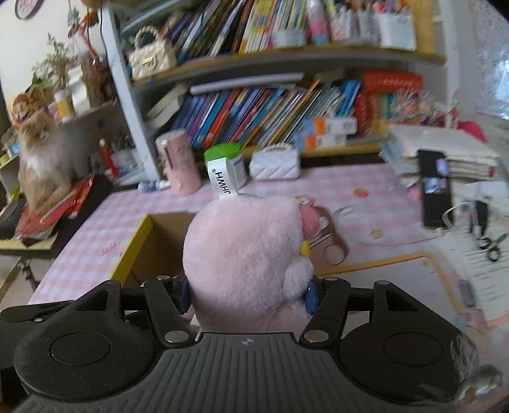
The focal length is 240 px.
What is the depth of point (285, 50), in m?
0.47
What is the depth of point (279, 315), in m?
0.10
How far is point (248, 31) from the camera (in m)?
0.50
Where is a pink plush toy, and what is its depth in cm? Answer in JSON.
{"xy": [245, 260], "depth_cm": 9.5}
